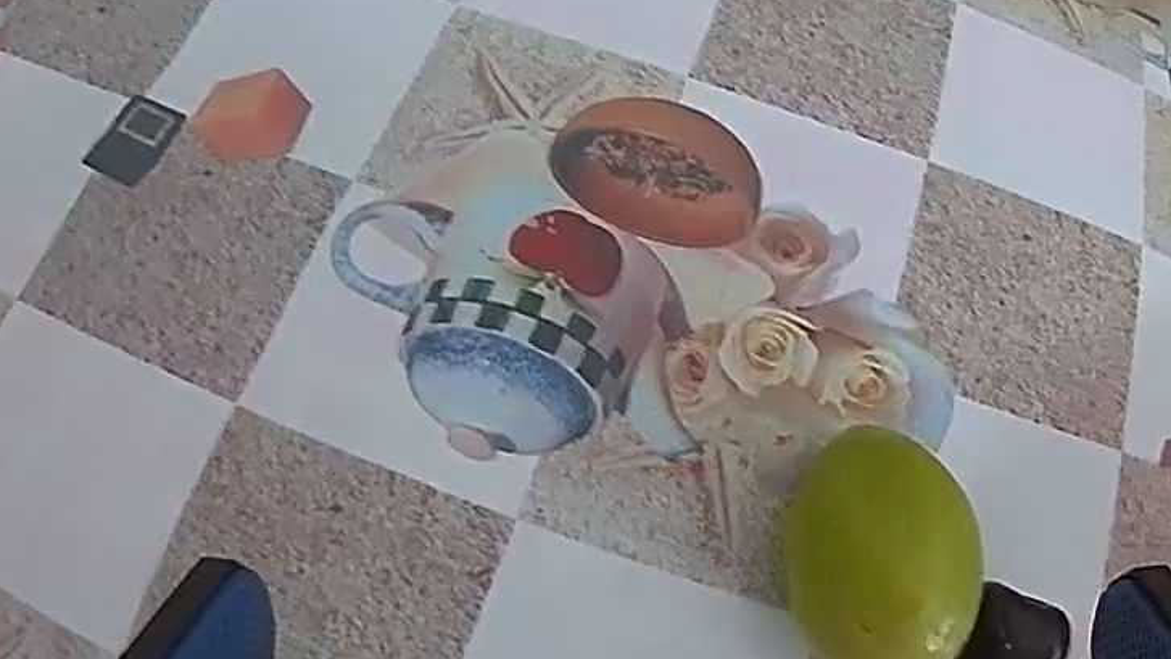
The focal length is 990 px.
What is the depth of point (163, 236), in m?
0.217
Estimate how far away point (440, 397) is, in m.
0.211
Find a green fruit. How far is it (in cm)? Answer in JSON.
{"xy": [877, 526], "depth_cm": 17.9}
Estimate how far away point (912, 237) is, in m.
0.248
